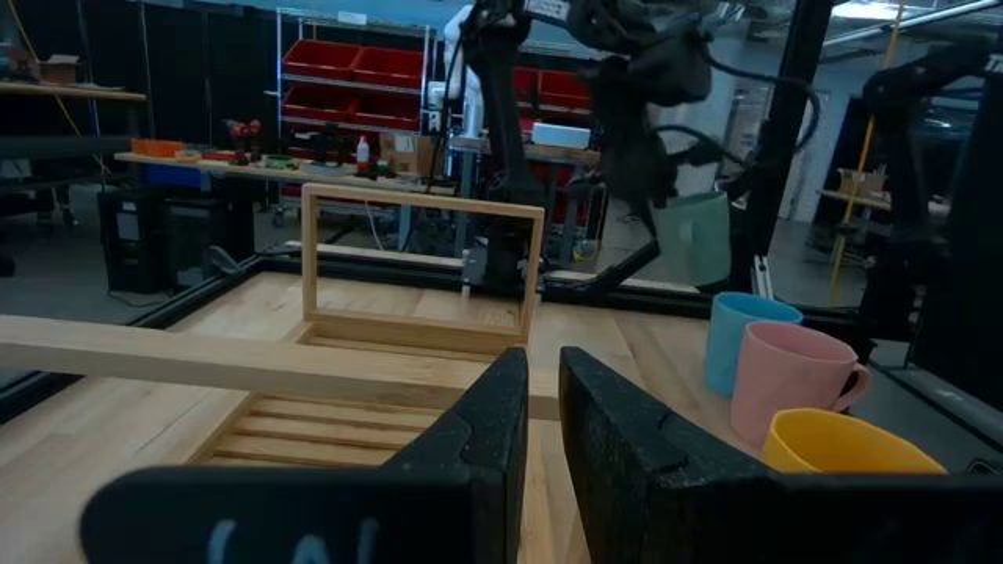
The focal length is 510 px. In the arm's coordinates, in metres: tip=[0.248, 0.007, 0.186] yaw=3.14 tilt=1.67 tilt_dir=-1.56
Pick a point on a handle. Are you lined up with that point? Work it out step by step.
Handle: pixel (862, 386)
Spot straight below the gripper: below the picture
Offset right in the picture ≈ 0.309 m
Offset up in the picture ≈ 0.294 m
Picture right, in the arm's axes = (cos(yaw), sin(yaw)) = (cos(3.14), sin(3.14)) = (-1.000, 0.002)
Picture up, in the arm's axes = (-sin(yaw), cos(yaw)) = (-0.002, -1.000)
Move = offset right * picture right + offset up * picture up = 0.309 * (-1.000, 0.002) + 0.294 * (-0.002, -1.000) = (-0.310, -0.293) m
New position = tip + move = (0.248, 0.007) + (-0.310, -0.293) = (-0.062, -0.286) m
Distance to move = sqrt((-0.310)^2 + (-0.293)^2) = 0.427 m
Lined up (within 0.02 m)? 0.427 >= 0.02, so no
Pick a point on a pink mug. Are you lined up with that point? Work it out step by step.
Pink mug: pixel (800, 365)
Spot straight below the gripper: below the picture
Offset right in the picture ≈ 0.246 m
Offset up in the picture ≈ 0.287 m
Picture right, in the arm's axes = (cos(yaw), sin(yaw)) = (cos(3.14), sin(3.14)) = (-1.000, 0.002)
Picture up, in the arm's axes = (-sin(yaw), cos(yaw)) = (-0.002, -1.000)
Move = offset right * picture right + offset up * picture up = 0.246 * (-1.000, 0.002) + 0.287 * (-0.002, -1.000) = (-0.247, -0.287) m
New position = tip + move = (0.248, 0.007) + (-0.247, -0.287) = (0.001, -0.280) m
Distance to move = sqrt((-0.247)^2 + (-0.287)^2) = 0.379 m
Lined up (within 0.02 m)? 0.379 >= 0.02, so no
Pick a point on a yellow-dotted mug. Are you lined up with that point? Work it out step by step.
Yellow-dotted mug: pixel (820, 441)
Spot straight below the gripper: below the picture
Offset right in the picture ≈ 0.207 m
Offset up in the picture ≈ 0.189 m
Picture right, in the arm's axes = (cos(yaw), sin(yaw)) = (cos(3.14), sin(3.14)) = (-1.000, 0.002)
Picture up, in the arm's axes = (-sin(yaw), cos(yaw)) = (-0.002, -1.000)
Move = offset right * picture right + offset up * picture up = 0.207 * (-1.000, 0.002) + 0.189 * (-0.002, -1.000) = (-0.207, -0.189) m
New position = tip + move = (0.248, 0.007) + (-0.207, -0.189) = (0.041, -0.182) m
Distance to move = sqrt((-0.207)^2 + (-0.189)^2) = 0.280 m
Lined up (within 0.02 m)? 0.280 >= 0.02, so no
